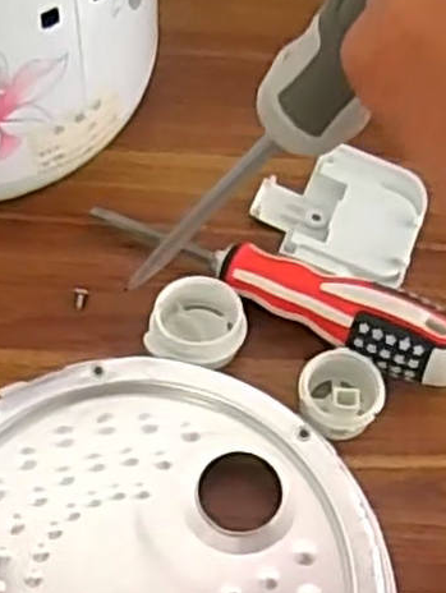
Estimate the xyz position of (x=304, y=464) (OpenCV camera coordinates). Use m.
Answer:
(0.032, 0.067, 0.360)

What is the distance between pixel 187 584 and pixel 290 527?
4.6 centimetres

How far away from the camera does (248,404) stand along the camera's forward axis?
0.37 m

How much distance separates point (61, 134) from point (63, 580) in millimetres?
188

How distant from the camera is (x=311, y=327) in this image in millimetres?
397

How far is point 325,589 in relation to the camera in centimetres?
33.9

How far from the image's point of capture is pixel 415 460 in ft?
1.27

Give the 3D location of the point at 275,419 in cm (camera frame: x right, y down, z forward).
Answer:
(2.1, 5.0, 37.0)

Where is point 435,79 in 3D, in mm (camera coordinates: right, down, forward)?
(28, -28, 121)

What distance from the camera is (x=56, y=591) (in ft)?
1.09

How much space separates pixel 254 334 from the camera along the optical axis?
1.332ft

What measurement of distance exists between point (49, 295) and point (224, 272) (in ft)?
0.27

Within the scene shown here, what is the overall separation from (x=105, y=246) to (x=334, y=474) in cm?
16.1

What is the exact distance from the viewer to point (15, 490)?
1.167 feet

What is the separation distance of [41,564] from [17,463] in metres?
0.04

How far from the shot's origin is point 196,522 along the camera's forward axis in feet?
1.15

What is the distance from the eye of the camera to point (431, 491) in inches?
14.89
